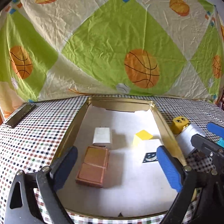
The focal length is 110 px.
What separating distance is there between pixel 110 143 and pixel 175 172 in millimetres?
137

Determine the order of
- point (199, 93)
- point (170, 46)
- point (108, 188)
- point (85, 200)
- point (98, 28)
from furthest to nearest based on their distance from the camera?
1. point (199, 93)
2. point (170, 46)
3. point (98, 28)
4. point (108, 188)
5. point (85, 200)

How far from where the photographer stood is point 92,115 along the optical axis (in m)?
0.288

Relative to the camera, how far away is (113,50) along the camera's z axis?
0.329m

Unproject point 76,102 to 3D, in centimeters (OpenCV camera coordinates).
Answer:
(-14.1, -3.8, 39.7)

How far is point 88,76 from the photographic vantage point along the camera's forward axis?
38.9 cm

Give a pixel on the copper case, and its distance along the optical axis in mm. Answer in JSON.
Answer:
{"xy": [92, 169], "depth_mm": 138}

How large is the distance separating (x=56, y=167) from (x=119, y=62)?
371 millimetres

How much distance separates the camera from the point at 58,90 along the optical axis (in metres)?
0.393

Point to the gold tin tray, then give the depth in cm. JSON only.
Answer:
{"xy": [119, 101], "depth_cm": 31.7}

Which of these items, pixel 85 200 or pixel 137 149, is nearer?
pixel 85 200

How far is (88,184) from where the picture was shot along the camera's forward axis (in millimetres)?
123

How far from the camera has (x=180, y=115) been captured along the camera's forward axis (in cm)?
33.7

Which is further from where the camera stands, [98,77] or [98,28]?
[98,77]

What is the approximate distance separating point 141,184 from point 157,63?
1.346ft

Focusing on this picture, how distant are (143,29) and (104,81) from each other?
26.5 centimetres

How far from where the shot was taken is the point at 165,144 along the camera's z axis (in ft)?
0.647

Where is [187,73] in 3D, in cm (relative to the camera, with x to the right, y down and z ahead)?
(36.2, -19.3, 39.1)

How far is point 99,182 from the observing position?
0.397ft
